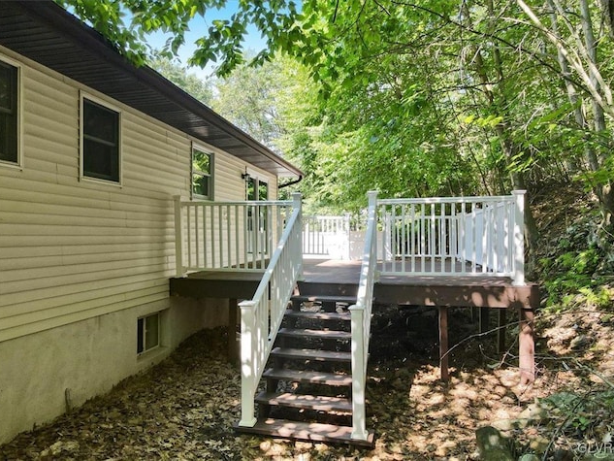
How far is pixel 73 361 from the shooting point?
4506mm

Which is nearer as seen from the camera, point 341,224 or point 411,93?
point 411,93

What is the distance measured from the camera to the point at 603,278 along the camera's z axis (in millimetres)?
6149

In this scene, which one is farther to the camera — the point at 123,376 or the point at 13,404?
the point at 123,376

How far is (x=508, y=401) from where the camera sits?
15.5ft

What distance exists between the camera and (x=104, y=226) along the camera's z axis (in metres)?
5.10

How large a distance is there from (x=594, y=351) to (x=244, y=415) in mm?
4414

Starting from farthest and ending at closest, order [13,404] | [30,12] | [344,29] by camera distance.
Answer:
[344,29] > [13,404] > [30,12]

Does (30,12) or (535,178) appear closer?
(30,12)

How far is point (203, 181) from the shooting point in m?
7.95

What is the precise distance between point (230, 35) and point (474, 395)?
16.5 ft

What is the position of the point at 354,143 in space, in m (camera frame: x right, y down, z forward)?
(1.20, -2.21, 10.29)

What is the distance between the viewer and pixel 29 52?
12.7 ft

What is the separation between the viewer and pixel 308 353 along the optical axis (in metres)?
4.80

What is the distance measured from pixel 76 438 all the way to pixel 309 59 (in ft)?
14.7

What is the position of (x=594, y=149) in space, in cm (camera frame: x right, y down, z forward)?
(430, -121, 610)

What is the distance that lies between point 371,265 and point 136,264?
327cm

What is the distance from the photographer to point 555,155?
27.4 ft

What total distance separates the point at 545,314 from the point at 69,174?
715 centimetres

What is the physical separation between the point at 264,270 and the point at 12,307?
10.3 feet

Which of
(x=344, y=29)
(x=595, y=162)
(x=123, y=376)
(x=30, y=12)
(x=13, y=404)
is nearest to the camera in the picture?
(x=30, y=12)

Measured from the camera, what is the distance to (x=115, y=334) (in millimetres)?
5233

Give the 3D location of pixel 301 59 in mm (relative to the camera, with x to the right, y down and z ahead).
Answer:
(-73, -2129, 5062)
